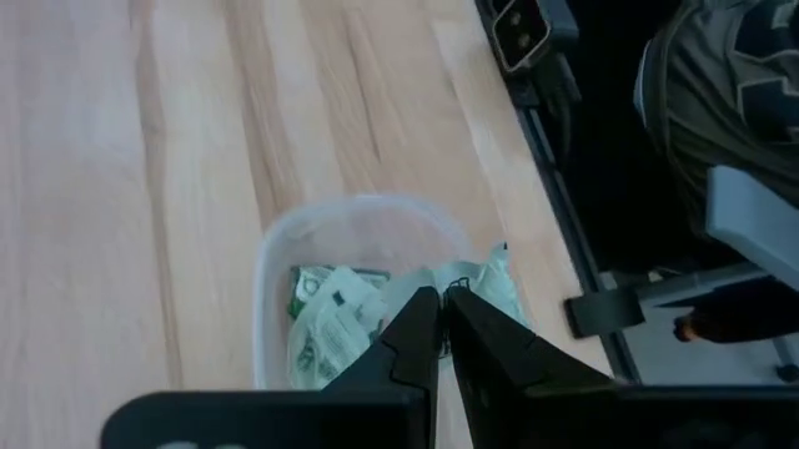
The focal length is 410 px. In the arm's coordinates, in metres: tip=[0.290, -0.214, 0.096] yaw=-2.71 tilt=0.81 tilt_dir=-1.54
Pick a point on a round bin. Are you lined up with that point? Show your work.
Round bin: pixel (387, 232)
Where the gripper would land if lowered vertically: (351, 337)
Offset right in the picture ≈ 0.022 m
Offset up in the picture ≈ 0.060 m
Picture right, in the arm's axes = (cos(yaw), sin(yaw)) = (cos(-2.71), sin(-2.71)) = (-0.908, -0.418)
Picture up, in the arm's axes = (-sin(yaw), cos(yaw)) = (0.418, -0.908)
Move = offset right × picture right + offset up × picture up = 0.022 × (-0.908, -0.418) + 0.060 × (0.418, -0.908) = (0.005, -0.064) m
New position = tip + move = (0.290, -0.214) + (0.005, -0.064) = (0.295, -0.278) m
Length of the move = √(0.005² + (-0.064)²) = 0.064 m
Lined up (within 0.02 m)? 0.064 ≥ 0.02, so no
